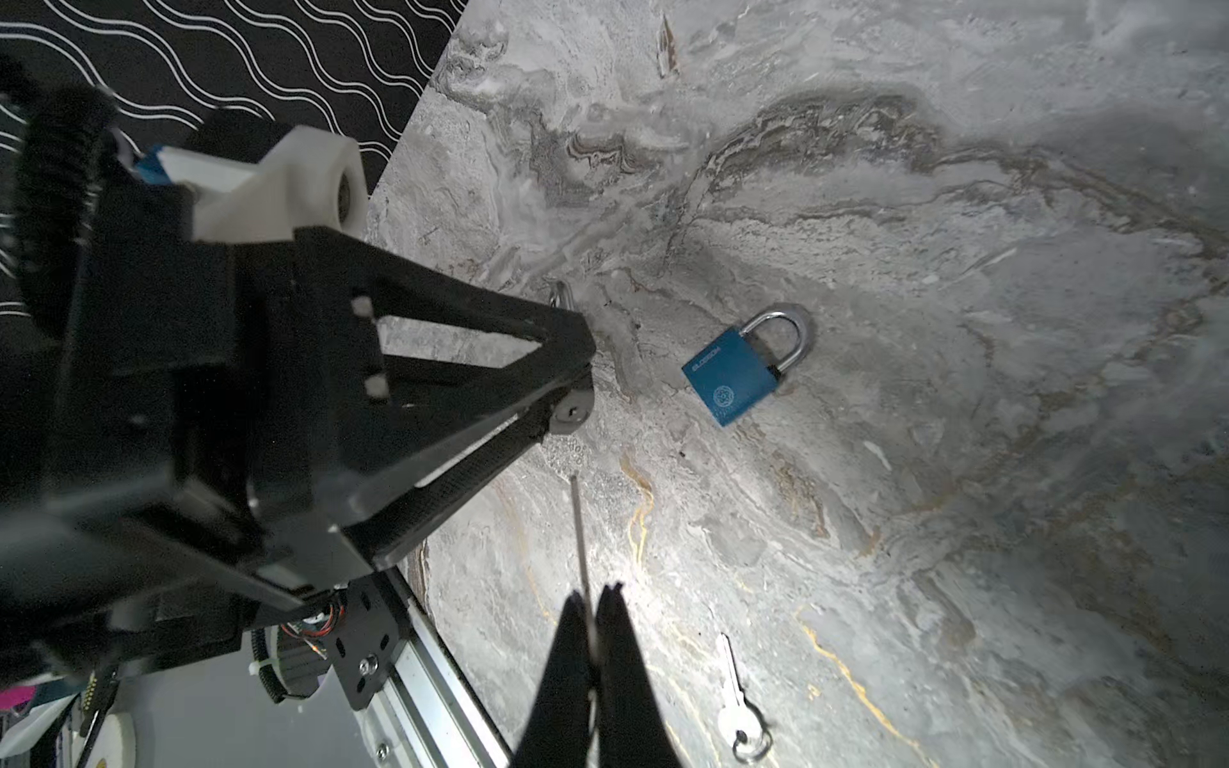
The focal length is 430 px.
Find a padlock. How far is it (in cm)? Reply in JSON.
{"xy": [731, 377], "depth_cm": 21.8}
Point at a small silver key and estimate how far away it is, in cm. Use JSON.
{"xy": [740, 726], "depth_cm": 19.5}
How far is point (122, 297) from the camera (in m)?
0.072
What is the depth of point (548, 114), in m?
0.355
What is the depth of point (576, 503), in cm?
25.5
